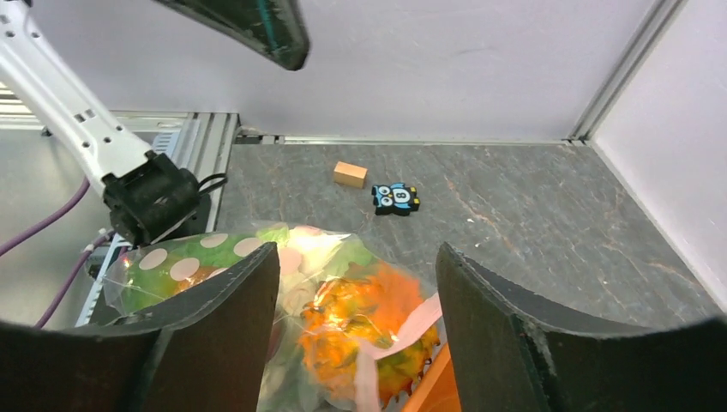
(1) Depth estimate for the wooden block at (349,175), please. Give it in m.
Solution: 0.586 m
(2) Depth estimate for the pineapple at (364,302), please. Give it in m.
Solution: 0.253 m
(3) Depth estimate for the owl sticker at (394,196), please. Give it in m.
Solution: 0.571 m
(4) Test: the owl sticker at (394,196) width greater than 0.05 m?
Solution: Yes
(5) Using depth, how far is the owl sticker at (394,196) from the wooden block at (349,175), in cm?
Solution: 8.0 cm
